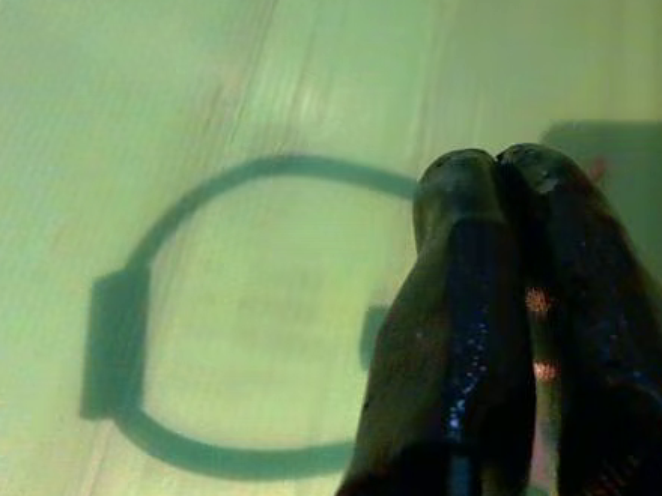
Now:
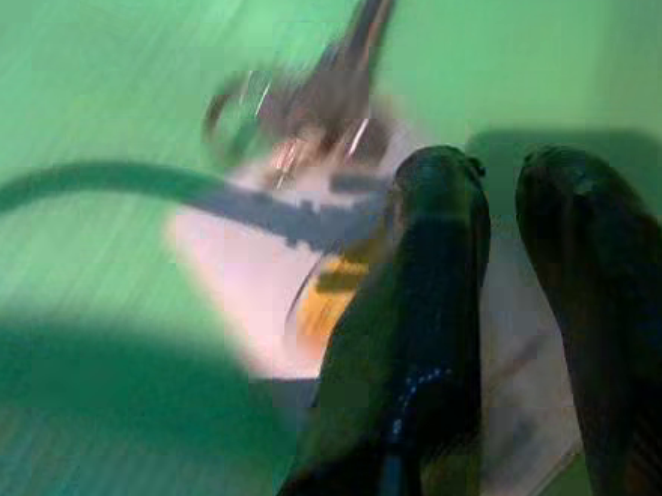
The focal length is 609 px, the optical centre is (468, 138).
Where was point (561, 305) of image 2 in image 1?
on the gripper
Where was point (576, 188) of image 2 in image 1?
on the gripper
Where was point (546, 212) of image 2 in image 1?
on the gripper
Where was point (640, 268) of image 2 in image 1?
on the gripper
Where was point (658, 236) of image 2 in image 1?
on the gripper
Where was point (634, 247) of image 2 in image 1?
on the gripper
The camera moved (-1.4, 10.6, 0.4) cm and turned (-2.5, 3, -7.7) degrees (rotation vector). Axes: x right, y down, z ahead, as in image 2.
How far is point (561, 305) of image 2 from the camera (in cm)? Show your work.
Match in image 1: it moves with the camera, so can't triangulate
Depth by eye ≈ 8.6 cm
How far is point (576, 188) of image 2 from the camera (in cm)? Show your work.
Match in image 1: it moves with the camera, so can't triangulate
Depth by eye ≈ 8.2 cm
